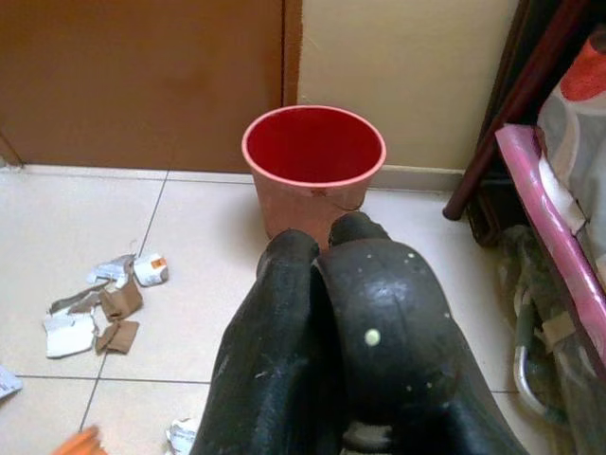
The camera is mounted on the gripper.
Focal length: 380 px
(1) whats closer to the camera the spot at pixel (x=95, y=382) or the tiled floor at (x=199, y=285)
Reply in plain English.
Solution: In the depth comparison of the spot at pixel (x=95, y=382) and the tiled floor at (x=199, y=285), the closer one is the spot at pixel (x=95, y=382).
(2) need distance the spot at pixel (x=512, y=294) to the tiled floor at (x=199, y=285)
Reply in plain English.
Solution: Straight-line distance, the spot at pixel (x=512, y=294) to the tiled floor at (x=199, y=285): 71cm.
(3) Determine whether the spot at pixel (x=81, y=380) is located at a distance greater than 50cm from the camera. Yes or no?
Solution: Yes.
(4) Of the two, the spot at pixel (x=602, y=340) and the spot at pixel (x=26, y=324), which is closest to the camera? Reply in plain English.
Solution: Of the spot at pixel (x=602, y=340) and the spot at pixel (x=26, y=324), nearest the camera position is the spot at pixel (x=602, y=340).
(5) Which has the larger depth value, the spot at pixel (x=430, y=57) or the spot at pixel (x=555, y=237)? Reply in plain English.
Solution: Looking at the spot at pixel (x=430, y=57) and the spot at pixel (x=555, y=237), the one further back is the spot at pixel (x=430, y=57).
